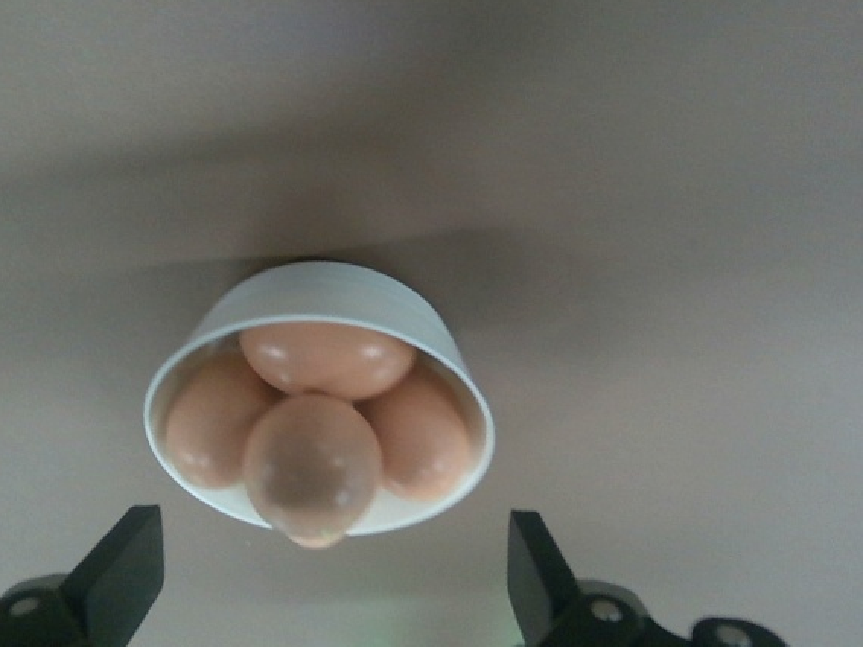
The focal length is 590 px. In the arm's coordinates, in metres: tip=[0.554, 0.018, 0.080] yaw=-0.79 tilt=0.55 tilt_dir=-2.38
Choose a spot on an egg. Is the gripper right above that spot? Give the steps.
Egg: pixel (340, 360)
Spot straight below the gripper: (343, 483)
Error right in the image: about -0.001 m
Error up in the image: about 0.023 m
Image right, in the arm's axes = (cos(yaw), sin(yaw)) = (cos(-0.79), sin(-0.79)) = (0.704, -0.710)
Image up, in the arm's axes = (-sin(yaw), cos(yaw)) = (0.710, 0.704)
Move = error right * image right + error up * image up = -0.001 * (0.704, -0.710) + 0.023 * (0.710, 0.704) = (0.016, 0.017) m
Goal = tip + move = (0.554, 0.018) + (0.016, 0.017) = (0.570, 0.035) m
Length of the move = sqrt(0.016^2 + 0.017^2) = 0.023 m
Lined up (within 0.02 m)? 0.023 >= 0.02, so no
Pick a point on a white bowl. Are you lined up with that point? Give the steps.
White bowl: pixel (317, 290)
Spot straight below the gripper: (343, 483)
Error right in the image: about -0.008 m
Error up in the image: about 0.040 m
Image right, in the arm's axes = (cos(yaw), sin(yaw)) = (cos(-0.79), sin(-0.79)) = (0.704, -0.710)
Image up, in the arm's axes = (-sin(yaw), cos(yaw)) = (0.710, 0.704)
Move = error right * image right + error up * image up = -0.008 * (0.704, -0.710) + 0.040 * (0.710, 0.704) = (0.023, 0.034) m
Goal = tip + move = (0.554, 0.018) + (0.023, 0.034) = (0.577, 0.052) m
Length of the move = sqrt(0.023^2 + 0.034^2) = 0.041 m
Lined up (within 0.02 m)? 0.041 >= 0.02, so no
